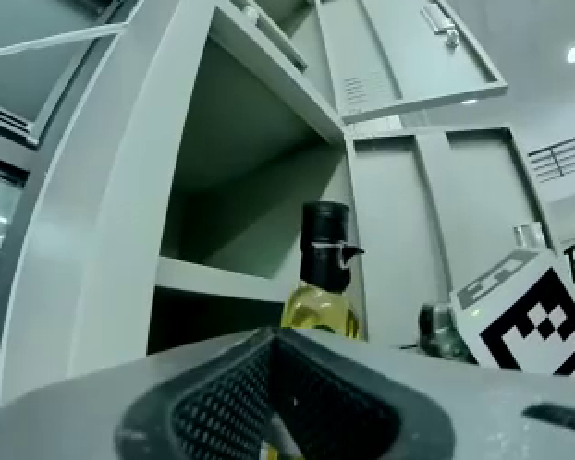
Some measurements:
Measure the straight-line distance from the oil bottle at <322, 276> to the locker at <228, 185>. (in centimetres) About 40.0 cm
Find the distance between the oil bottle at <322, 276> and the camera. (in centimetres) About 18.3 cm
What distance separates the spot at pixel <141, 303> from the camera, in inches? About 4.2 in
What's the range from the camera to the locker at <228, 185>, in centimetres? About 53.9 cm
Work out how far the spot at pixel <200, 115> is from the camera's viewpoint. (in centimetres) About 35.1 cm
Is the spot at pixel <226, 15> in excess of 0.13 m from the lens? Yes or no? Yes
